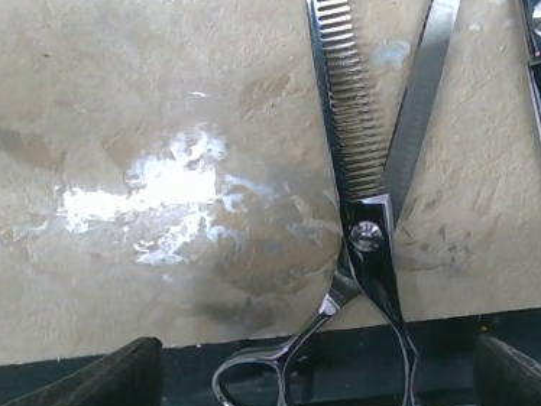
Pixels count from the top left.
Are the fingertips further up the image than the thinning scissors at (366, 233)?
no
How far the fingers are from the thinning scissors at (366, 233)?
3.4 cm
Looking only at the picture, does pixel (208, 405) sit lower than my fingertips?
yes
